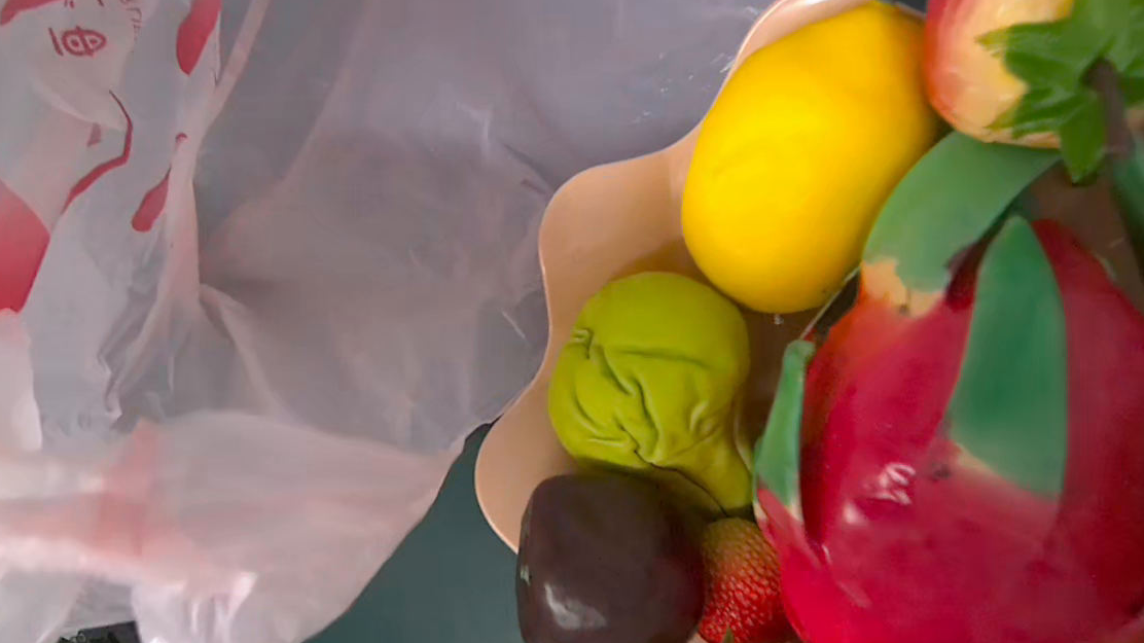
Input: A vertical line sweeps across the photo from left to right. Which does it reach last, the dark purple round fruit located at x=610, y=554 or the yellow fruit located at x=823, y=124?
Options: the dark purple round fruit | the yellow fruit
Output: the yellow fruit
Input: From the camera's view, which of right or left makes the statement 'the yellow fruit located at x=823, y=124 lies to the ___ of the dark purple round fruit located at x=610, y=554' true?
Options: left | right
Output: right
